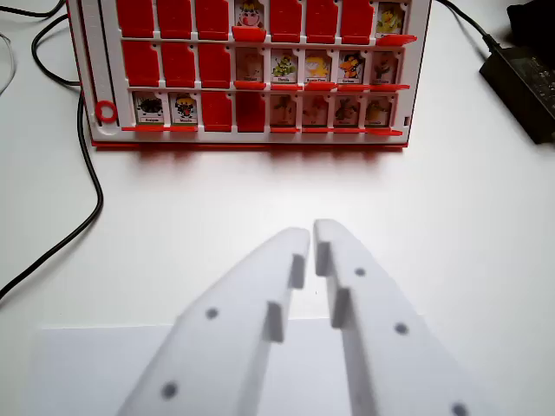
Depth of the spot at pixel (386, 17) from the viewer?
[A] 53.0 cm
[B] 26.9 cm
[B]
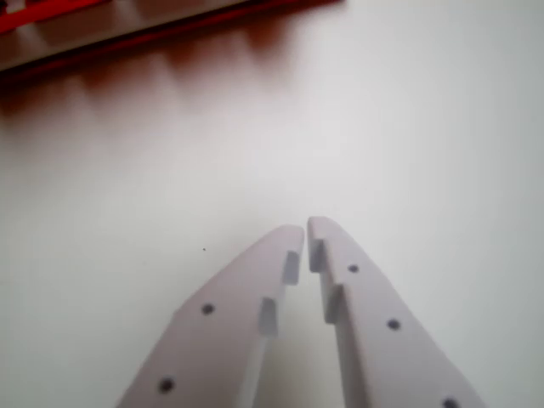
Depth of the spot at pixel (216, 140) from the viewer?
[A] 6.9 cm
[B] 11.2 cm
[B]
